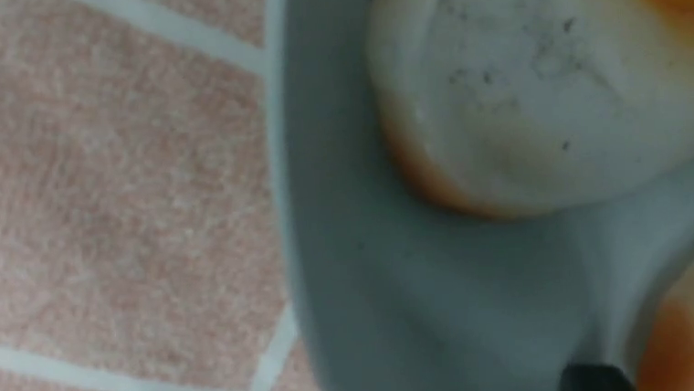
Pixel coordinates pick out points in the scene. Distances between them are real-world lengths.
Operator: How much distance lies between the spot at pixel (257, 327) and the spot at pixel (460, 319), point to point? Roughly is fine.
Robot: around 3 centimetres
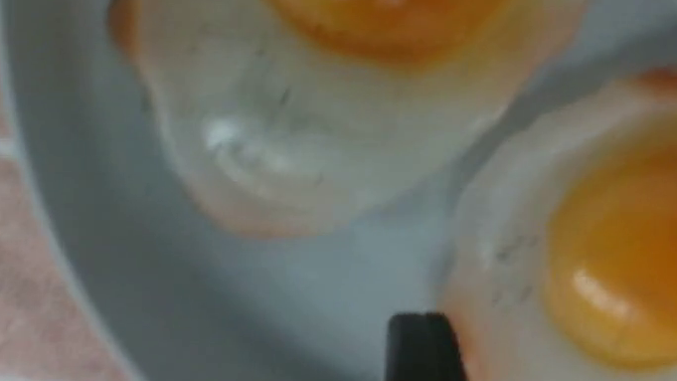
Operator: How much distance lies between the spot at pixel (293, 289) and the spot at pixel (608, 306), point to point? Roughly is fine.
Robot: around 5 centimetres
